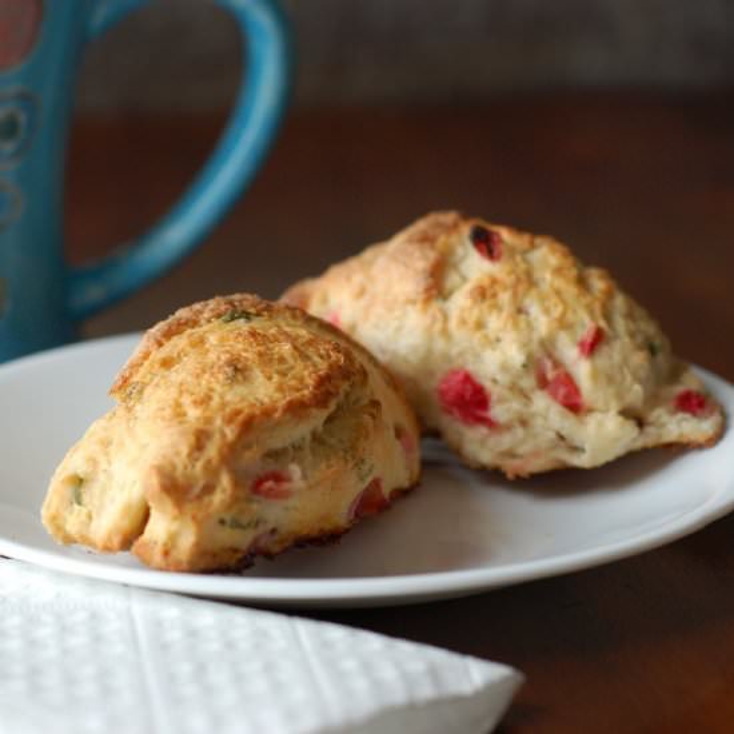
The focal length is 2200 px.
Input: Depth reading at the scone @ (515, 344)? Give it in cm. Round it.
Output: 46 centimeters
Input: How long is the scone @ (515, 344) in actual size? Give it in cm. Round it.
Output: 9 centimeters
